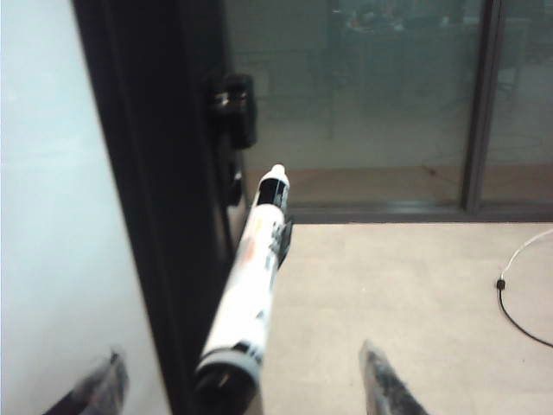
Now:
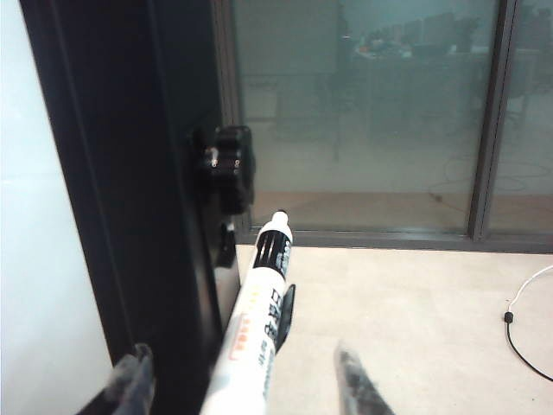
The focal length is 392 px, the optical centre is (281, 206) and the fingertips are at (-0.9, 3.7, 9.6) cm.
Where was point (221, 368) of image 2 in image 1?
[234, 274]
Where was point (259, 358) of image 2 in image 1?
[265, 266]
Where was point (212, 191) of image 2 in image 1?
[223, 129]
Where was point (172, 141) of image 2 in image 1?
[193, 82]
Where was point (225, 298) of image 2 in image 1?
[234, 230]
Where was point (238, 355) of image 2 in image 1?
[248, 265]
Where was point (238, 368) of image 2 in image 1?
[248, 273]
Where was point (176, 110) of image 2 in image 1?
[195, 58]
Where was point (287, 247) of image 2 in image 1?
[285, 191]
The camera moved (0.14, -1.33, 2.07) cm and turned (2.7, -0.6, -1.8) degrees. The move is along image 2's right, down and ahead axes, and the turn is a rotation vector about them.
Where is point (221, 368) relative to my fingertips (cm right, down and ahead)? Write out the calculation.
In image 1: (234, 274)
Lens distortion: small
With the camera's turn undone = (234, 274) rotated by (-2.7, 0.6, 1.8) degrees = (235, 292)
Disparity in y = 292 − 368 = -76 px
Pixels from centre = 292 − 206 = 86 px
Depth = (focal length × move down − pixels from centre × move ahead) / disparity = (392 × (-1.33) − 86 × 2.07) / (-76) = (-521.36 − 178.02) / (-76) = -699.38 / (-76) = 9.2 cm
Right of the camera = (x − centre x) × depth / focal length = (221 − 281) × 9.2 / 392 = -1.4 cm
Down from the camera = (y − centre y) × depth / focal length = (368 − 206) × 9.2 / 392 = 3.8 cm
Offset = (right, down, depth) − fingertips = (-1.4, 3.8, 9.2) − (-0.9, 3.7, 9.6) = (-0.5, 0.1, -0.4) cm
If I closed now, would that point be between the fingertips? yes
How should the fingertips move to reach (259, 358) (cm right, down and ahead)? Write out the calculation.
In image 1: (265, 266)
Lens distortion: small
With the camera's turn undone = (265, 266) rotated by (-2.7, 0.6, 1.8) degrees = (267, 285)
Disparity in y = 285 − 358 = -73 px
Pixels from centre = 285 − 206 = 79 px
Depth = (focal length × move down − pixels from centre × move ahead) / disparity = (392 × (-1.33) − 79 × 2.07) / (-73) = (-521.36 − 163.53) / (-73) = -684.89 / (-73) = 9.4 cm
Right of the camera = (x − centre x) × depth / focal length = (259 − 281) × 9.4 / 392 = -0.5 cm
Down from the camera = (y − centre y) × depth / focal length = (358 − 206) × 9.4 / 392 = 3.6 cm
Offset = (right, down, depth) − fingertips = (-0.5, 3.6, 9.4) − (-0.9, 3.7, 9.6) = (0.4, -0.1, -0.2) cm
If I closed now, would that point be between the fingertips? yes
